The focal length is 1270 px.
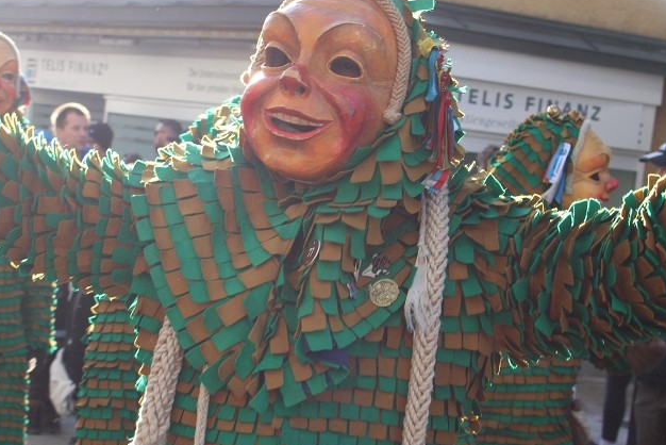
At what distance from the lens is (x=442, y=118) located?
8.56 ft

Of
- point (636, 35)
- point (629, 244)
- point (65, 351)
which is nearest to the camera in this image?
point (629, 244)

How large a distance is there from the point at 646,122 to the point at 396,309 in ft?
35.4

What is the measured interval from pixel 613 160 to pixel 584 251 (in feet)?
34.9

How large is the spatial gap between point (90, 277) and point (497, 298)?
2.76ft

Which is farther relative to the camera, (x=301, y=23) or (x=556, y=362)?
(x=556, y=362)

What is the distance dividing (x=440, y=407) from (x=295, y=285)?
0.40 m

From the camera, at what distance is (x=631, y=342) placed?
8.40ft

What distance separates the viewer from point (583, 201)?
263 centimetres

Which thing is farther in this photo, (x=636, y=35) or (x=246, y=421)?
(x=636, y=35)

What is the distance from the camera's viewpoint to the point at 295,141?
100 inches

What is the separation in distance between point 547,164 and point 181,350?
270 centimetres

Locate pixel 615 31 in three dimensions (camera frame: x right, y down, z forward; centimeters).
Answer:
(277, -188, 1280)

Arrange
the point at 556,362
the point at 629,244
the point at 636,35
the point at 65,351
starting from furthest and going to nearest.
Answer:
the point at 636,35
the point at 65,351
the point at 556,362
the point at 629,244

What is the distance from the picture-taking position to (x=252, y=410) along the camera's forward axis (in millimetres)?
2519

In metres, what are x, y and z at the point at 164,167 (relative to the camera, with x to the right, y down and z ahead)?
(-0.35, -0.11, 2.66)

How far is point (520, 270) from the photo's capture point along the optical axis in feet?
8.61

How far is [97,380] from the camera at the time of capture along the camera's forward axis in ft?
13.1

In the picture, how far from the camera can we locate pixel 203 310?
2.53m

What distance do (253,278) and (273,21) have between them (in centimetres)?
53

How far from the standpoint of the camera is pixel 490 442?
469 centimetres

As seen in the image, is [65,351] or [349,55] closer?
[349,55]

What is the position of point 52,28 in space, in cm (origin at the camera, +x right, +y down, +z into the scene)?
(-326, -226, 1474)
